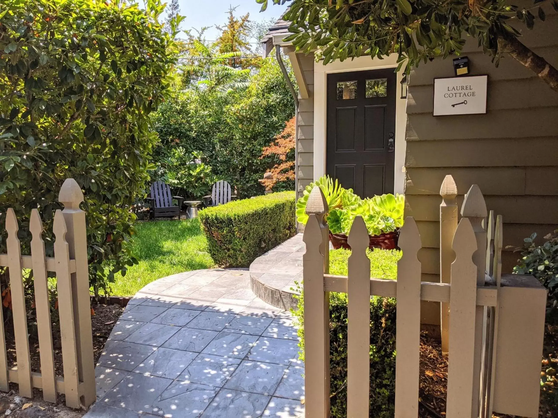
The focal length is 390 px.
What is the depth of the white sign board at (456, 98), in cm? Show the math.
Edge pixels: (433, 95), (487, 95)
Real size ≈ 35.1 cm
Apparent size = 487 − 433 = 54 px
Depth = focal length × real size ÷ apparent size = 390 × 35.1 ÷ 54 = 253.5 cm
